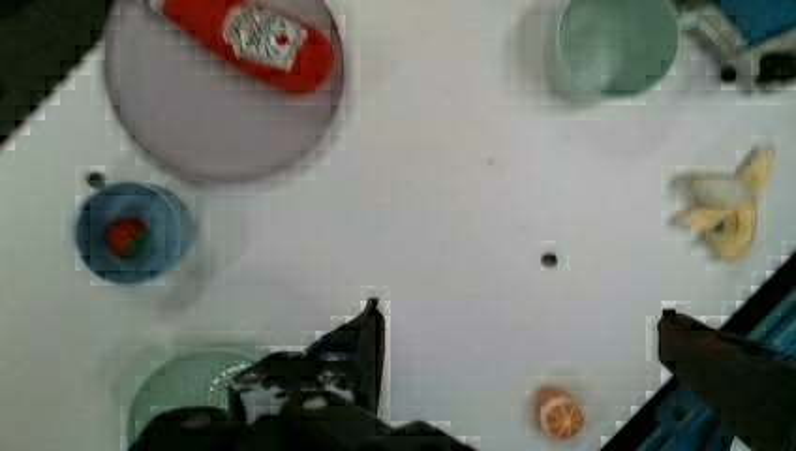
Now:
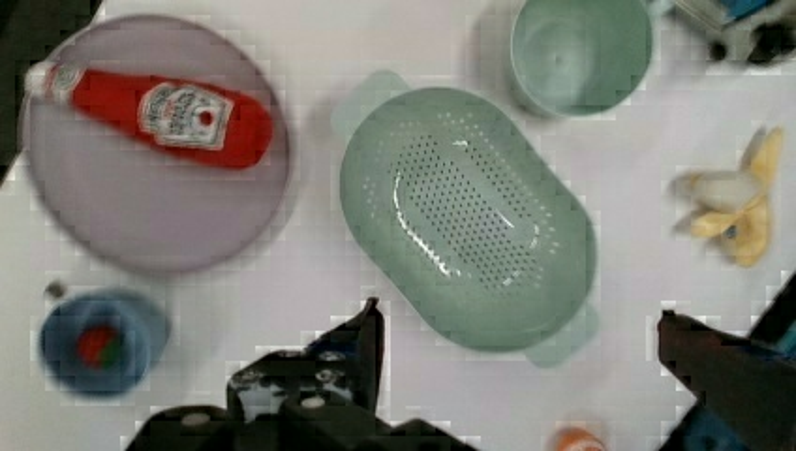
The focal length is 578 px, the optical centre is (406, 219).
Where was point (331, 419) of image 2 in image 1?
on the gripper
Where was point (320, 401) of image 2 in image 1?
on the gripper
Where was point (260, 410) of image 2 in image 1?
on the gripper
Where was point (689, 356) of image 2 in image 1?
on the gripper
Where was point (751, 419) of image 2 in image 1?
on the gripper
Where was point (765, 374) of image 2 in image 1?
on the gripper
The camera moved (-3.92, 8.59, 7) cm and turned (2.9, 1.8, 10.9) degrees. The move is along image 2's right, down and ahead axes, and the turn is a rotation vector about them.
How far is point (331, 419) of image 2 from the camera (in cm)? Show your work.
Match in image 1: it moves with the camera, so can't triangulate
Depth ≈ 9.6 cm
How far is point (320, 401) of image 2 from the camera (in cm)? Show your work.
Match in image 1: it moves with the camera, so can't triangulate
Depth ≈ 10.2 cm
